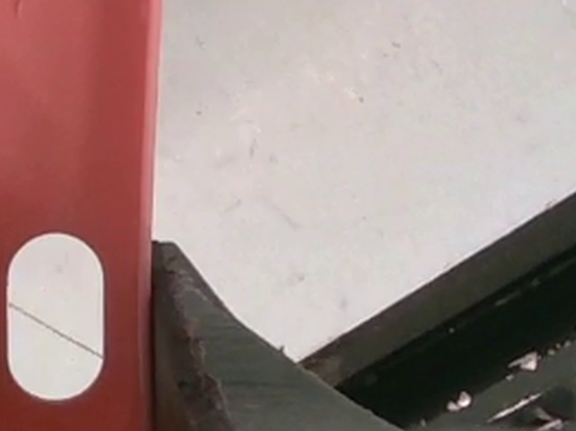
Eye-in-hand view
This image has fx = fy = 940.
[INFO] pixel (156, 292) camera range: 12.9 cm.
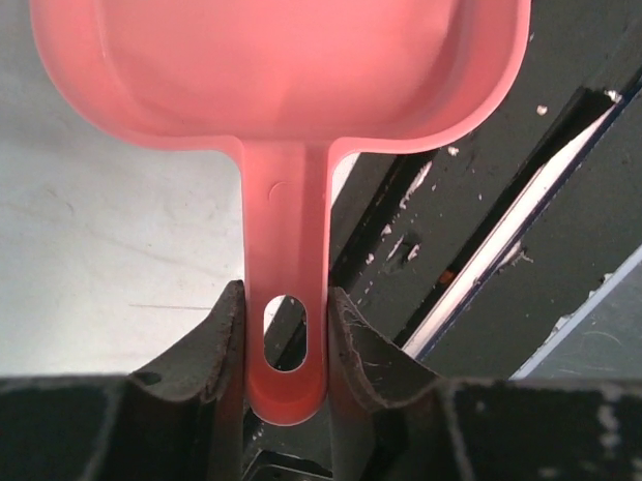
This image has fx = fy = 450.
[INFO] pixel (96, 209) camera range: 20.2 cm.
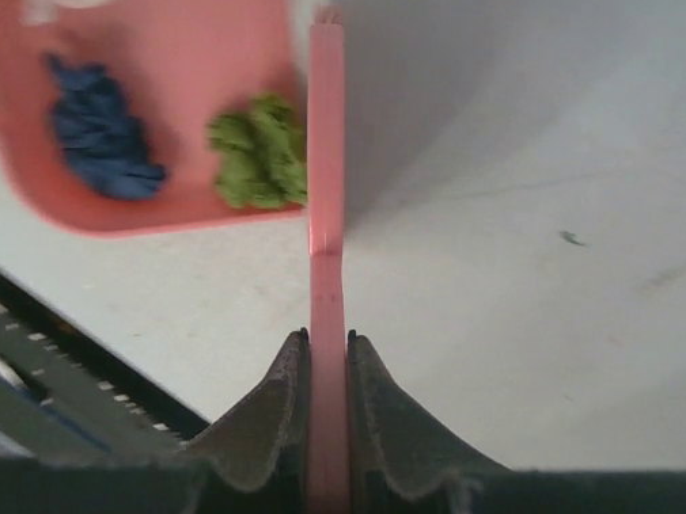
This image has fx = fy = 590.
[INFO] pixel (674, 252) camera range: 26.4 cm.
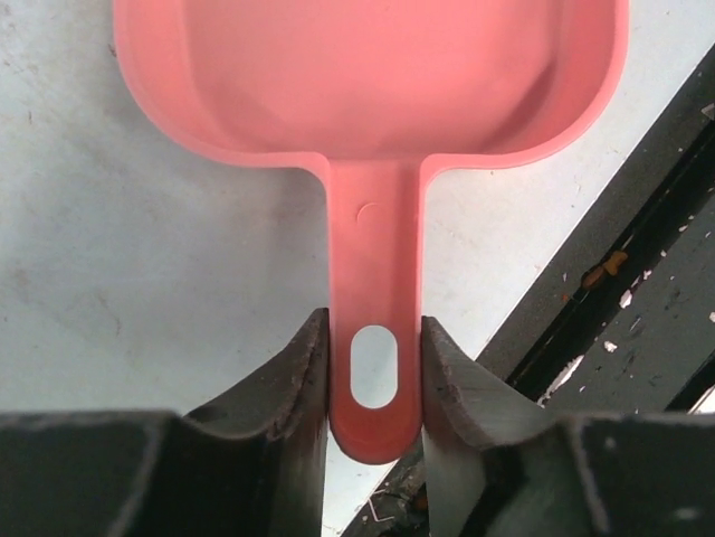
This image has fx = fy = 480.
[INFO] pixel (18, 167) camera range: 16.7 cm.
